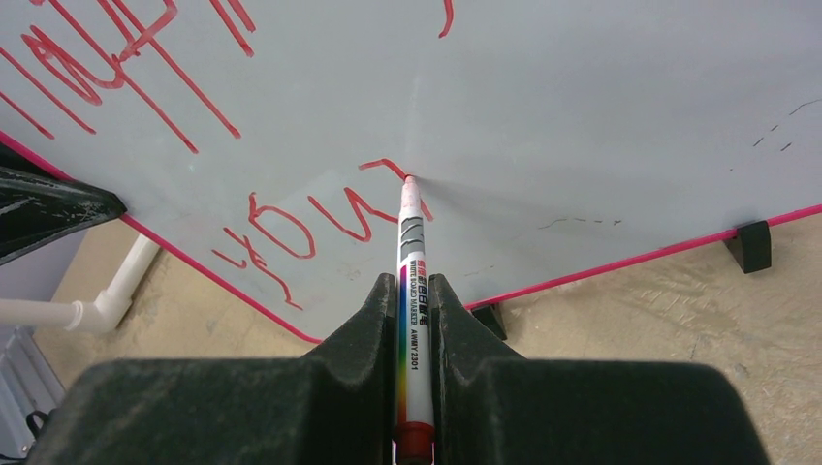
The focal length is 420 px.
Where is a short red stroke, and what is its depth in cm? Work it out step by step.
Position in the image: (255, 210)
Opposite edges: (249, 204), (315, 252)
Span in pixels = √((315 - 249)² + (252 - 204)²) = 82 px
Physical span ≈ 4.5 cm
Depth = focal length × physical span / span in pixels = 420 × 4.5 / 82 = 23.0 cm
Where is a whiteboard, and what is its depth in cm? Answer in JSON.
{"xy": [600, 126], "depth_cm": 17.8}
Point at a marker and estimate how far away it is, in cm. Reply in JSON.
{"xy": [415, 404], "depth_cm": 9.3}
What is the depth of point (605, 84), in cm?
16.4
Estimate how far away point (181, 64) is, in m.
0.161
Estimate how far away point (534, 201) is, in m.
0.211
